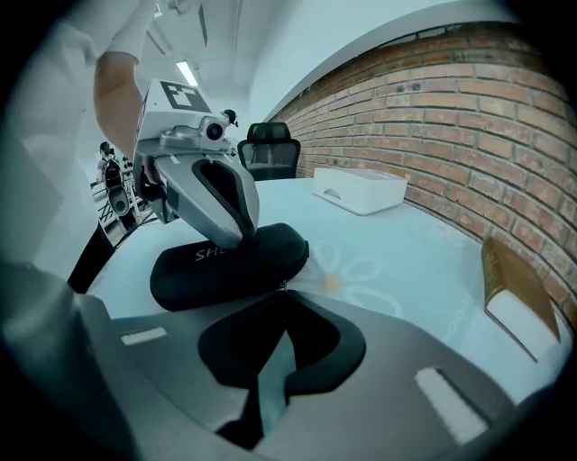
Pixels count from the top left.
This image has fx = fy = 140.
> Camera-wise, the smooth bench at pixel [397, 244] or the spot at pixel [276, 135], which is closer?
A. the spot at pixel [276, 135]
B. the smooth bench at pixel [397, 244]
B.
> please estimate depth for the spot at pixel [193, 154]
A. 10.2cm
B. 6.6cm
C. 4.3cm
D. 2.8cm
A.
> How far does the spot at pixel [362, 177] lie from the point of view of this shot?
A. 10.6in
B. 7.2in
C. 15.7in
A.
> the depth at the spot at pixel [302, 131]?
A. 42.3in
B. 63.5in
A.
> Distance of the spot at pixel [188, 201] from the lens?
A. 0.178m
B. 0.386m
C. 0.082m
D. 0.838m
C.
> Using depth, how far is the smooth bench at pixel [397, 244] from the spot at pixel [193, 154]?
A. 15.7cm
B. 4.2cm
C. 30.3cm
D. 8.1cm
C.
